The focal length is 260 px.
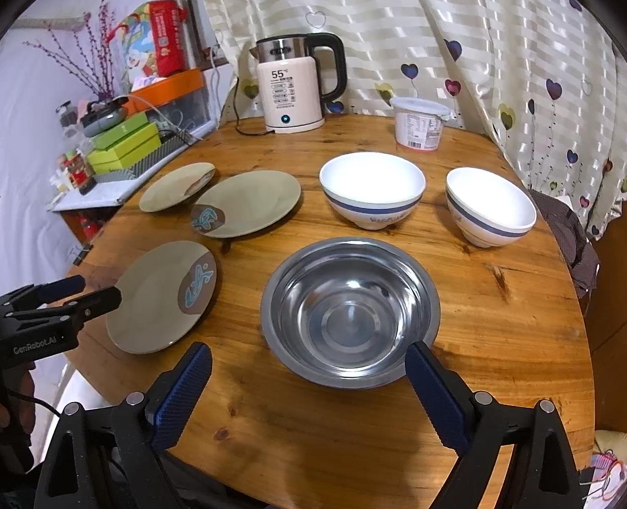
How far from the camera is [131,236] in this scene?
0.340m

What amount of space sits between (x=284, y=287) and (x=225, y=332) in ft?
0.236

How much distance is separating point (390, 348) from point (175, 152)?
0.733 meters

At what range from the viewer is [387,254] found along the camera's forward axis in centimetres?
21.0

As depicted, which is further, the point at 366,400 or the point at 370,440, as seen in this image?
the point at 366,400

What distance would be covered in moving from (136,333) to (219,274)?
112 millimetres

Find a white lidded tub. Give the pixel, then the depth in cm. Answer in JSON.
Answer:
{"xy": [419, 121], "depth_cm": 38.4}

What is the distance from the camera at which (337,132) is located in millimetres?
521

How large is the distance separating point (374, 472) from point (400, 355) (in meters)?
0.090

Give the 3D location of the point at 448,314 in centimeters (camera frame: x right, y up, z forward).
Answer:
(12.1, -5.1, 20.1)

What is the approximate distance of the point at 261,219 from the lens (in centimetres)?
29.7

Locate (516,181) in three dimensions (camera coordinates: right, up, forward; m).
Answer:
(0.384, 0.146, 0.358)

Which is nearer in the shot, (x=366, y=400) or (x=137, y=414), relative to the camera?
(x=137, y=414)

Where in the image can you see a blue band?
[372,208]

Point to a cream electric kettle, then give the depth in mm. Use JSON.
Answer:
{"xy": [294, 86], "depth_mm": 465}

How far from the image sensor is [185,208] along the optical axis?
0.366m

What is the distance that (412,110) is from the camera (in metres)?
0.376

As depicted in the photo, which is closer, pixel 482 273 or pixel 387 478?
pixel 387 478

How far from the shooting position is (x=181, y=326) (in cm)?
20.8

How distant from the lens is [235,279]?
0.835 ft

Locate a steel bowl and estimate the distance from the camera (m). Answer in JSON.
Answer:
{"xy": [349, 310], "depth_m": 0.213}
